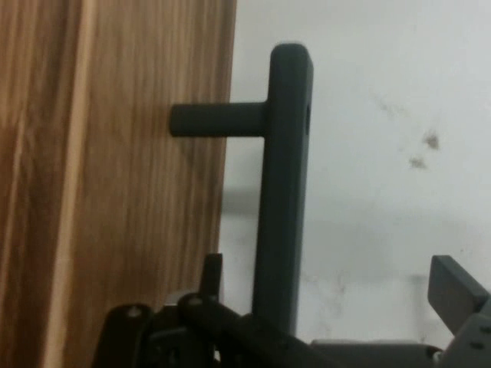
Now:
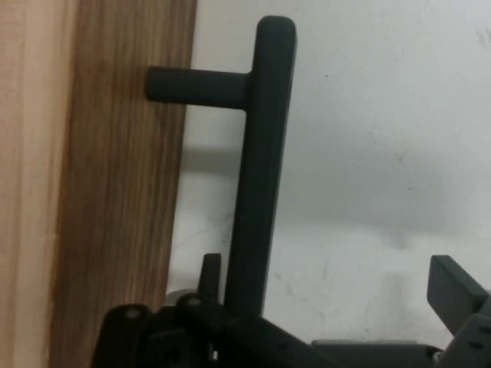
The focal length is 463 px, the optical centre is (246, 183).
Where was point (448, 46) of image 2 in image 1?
out of view
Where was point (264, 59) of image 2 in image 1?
moved
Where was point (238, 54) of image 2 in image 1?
out of view
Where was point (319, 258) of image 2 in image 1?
out of view
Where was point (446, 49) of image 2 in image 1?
out of view
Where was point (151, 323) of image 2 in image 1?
on the gripper
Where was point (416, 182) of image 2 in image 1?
out of view
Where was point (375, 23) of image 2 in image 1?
out of view
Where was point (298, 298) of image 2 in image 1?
out of view
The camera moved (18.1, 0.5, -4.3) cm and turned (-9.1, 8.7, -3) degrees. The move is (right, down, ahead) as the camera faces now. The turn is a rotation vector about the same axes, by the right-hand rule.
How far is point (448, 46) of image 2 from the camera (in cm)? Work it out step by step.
In image 1: out of view, so can't triangulate
Depth by eye ≈ 22.9 cm
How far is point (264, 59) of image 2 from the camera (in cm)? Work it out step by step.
In image 1: it moved, so can't triangulate
Depth by eye ≈ 15.0 cm
